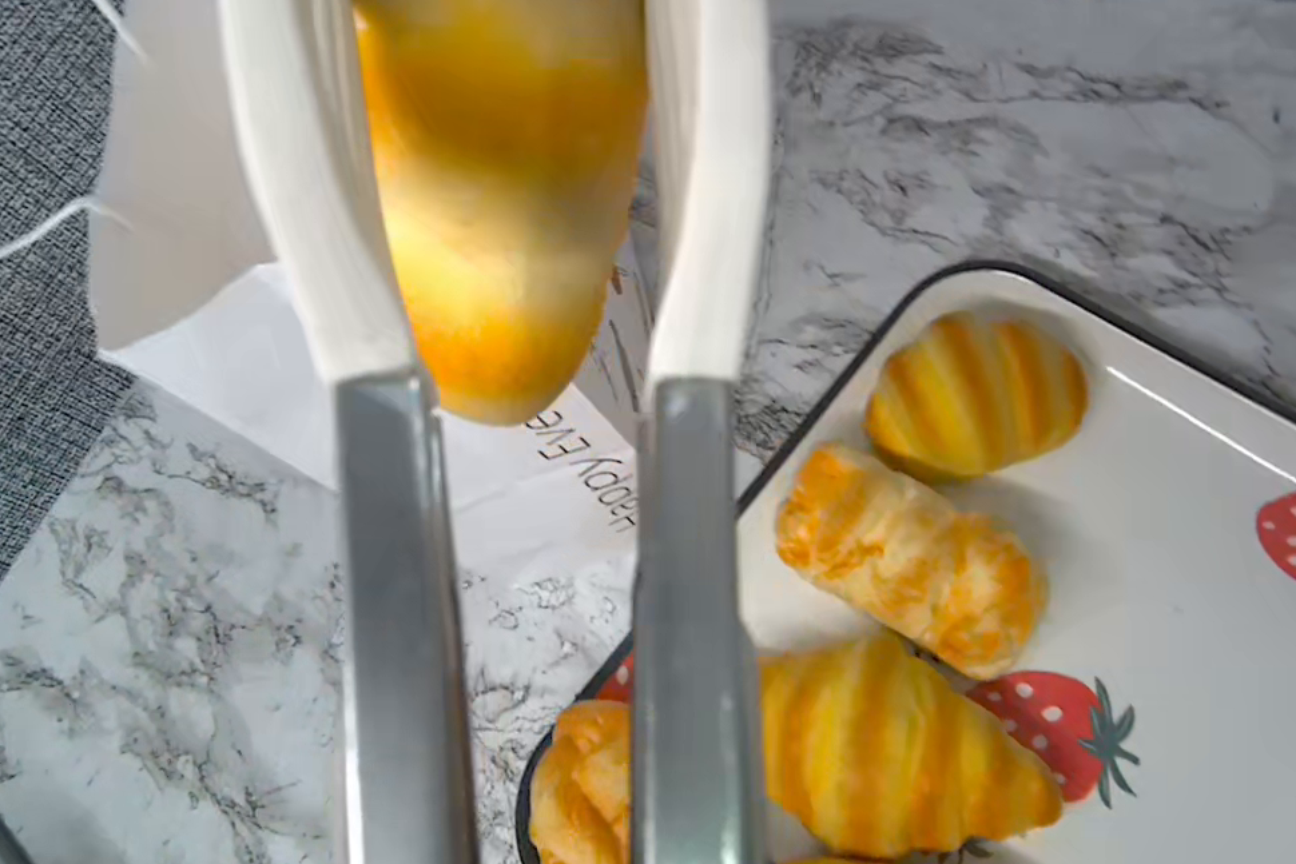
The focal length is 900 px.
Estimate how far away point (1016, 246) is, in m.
0.459
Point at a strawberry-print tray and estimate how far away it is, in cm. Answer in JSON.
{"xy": [1293, 687], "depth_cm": 34.3}
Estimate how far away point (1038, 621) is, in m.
0.350
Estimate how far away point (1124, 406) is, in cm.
40.5
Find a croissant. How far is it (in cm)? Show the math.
Position in the image: (937, 570)
Endpoints: (876, 617), (946, 500)
Span in pixels = √((946 - 876)² + (617 - 500)²) = 136 px
Actual span ≈ 5.5 cm
Depth = focal length · actual span / span in pixels = 900 · 5.5 / 136 = 36.4 cm
